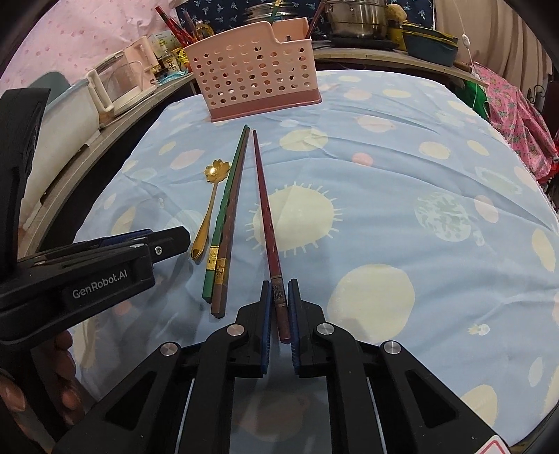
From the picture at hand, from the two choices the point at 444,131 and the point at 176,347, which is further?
the point at 444,131

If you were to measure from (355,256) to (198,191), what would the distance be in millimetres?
159

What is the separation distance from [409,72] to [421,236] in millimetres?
794

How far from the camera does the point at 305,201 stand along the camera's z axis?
168 mm

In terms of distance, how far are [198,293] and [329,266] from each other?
0.292 feet

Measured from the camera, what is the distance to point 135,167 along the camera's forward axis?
0.297m

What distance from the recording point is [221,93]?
289 millimetres

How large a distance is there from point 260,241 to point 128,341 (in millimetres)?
132

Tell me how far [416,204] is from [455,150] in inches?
4.82

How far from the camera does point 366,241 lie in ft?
0.444

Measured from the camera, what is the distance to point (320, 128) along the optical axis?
0.771ft

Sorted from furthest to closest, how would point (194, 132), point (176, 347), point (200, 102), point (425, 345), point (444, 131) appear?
1. point (200, 102)
2. point (194, 132)
3. point (444, 131)
4. point (425, 345)
5. point (176, 347)

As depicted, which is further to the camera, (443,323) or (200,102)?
(200,102)

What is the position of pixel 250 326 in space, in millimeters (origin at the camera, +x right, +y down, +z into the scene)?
(-12, 41, 81)

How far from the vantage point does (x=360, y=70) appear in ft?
1.342

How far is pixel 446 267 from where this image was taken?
109 mm

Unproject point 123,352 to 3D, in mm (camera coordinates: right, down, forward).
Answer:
(-121, 95, 113)

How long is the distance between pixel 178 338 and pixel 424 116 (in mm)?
373

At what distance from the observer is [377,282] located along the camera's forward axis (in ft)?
0.382

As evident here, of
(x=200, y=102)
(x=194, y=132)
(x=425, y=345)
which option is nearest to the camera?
(x=425, y=345)

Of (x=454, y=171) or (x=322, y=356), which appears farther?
(x=454, y=171)

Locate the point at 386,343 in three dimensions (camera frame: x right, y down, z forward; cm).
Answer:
(3.9, 4.2, 6.4)

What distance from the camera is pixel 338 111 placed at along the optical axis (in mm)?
257
